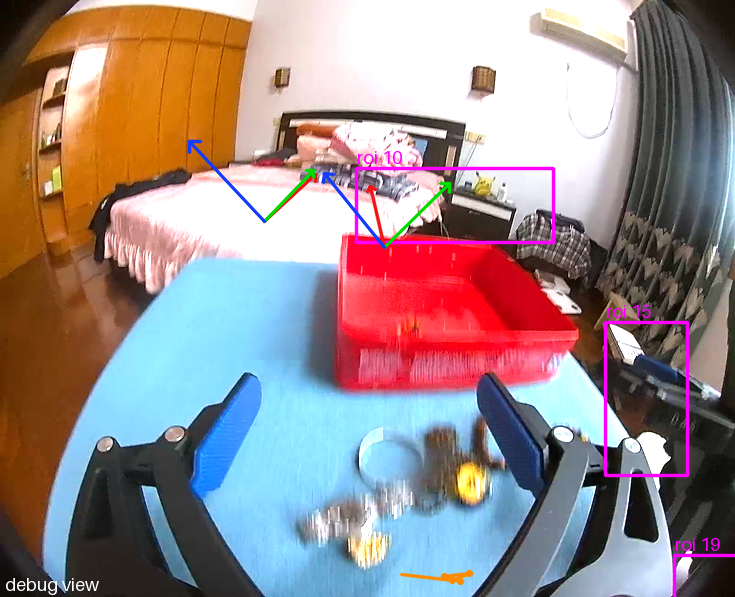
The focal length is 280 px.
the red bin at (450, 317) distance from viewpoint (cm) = 35.9
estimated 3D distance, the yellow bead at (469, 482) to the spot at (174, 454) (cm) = 18.7
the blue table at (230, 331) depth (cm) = 28.6
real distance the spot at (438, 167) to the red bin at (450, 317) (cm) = 219.3
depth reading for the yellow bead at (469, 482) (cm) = 16.4
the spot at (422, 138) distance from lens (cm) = 211.5
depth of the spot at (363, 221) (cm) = 107.5
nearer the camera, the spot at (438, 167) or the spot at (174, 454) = spot at (174, 454)
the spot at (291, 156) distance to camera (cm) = 227.8
